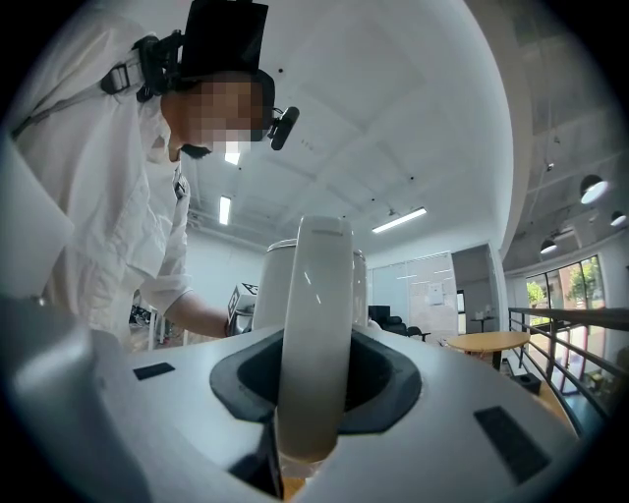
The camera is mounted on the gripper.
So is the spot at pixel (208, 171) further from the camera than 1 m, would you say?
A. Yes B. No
A. Yes
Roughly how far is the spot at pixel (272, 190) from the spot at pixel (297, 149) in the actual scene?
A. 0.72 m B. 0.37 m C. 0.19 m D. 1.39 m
D. 1.39 m
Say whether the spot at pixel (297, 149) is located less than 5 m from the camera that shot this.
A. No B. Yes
B. Yes
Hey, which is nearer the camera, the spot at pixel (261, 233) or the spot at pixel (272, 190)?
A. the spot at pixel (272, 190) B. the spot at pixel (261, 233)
A. the spot at pixel (272, 190)
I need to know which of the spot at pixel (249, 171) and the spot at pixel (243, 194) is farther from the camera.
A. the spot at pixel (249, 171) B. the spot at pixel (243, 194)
B. the spot at pixel (243, 194)
